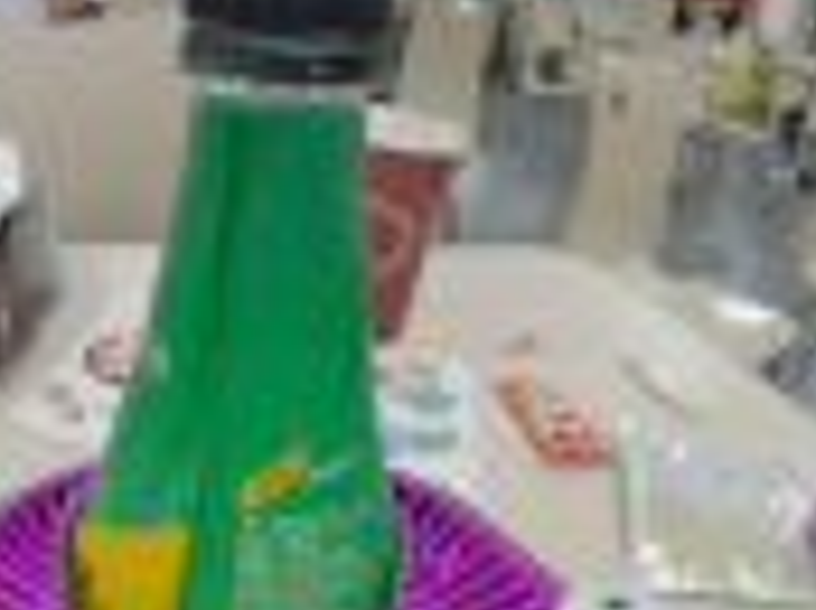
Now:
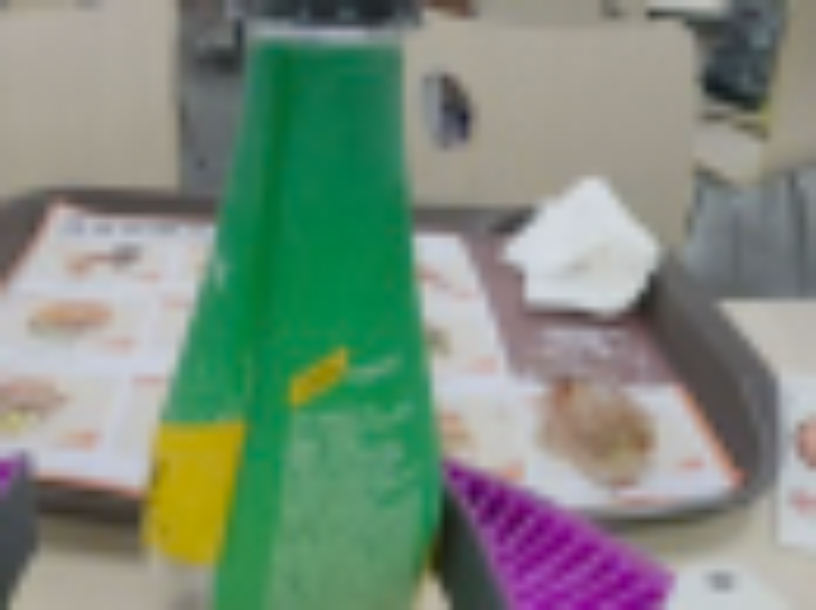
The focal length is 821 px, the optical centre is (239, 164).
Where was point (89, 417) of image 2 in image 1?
out of view
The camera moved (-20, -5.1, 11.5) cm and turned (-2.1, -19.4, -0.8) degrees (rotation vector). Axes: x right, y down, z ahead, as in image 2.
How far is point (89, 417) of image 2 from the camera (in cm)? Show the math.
In image 1: out of view, so can't triangulate
Estimated depth ≈ 33.0 cm
